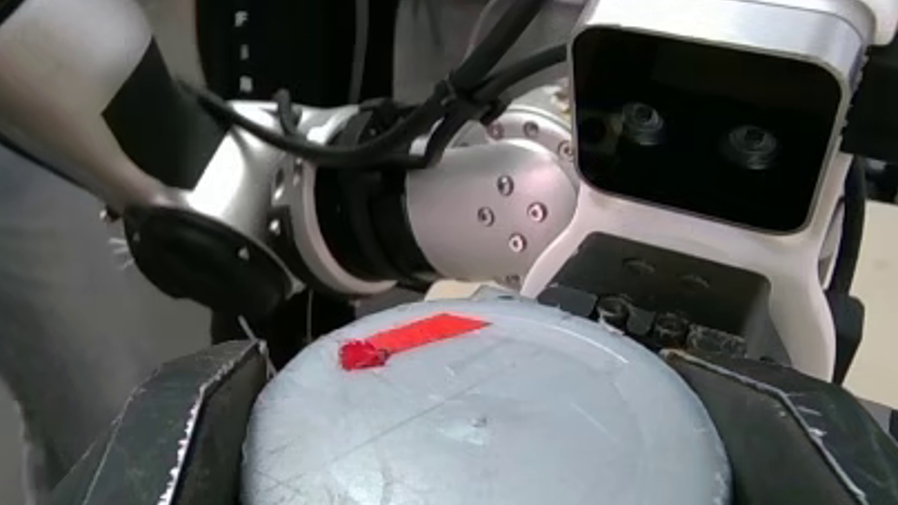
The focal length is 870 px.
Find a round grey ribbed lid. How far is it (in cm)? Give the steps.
Pixel: (479, 494)
Edges: (243, 502), (725, 502)
Size in pixels = 725 - 243 = 482 px
Real size ≈ 4.3 cm
Depth = focal length × real size / size in pixels = 870 × 4.3 / 482 = 7.8 cm
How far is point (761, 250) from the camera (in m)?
0.149
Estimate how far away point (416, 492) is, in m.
0.075
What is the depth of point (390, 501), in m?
0.074
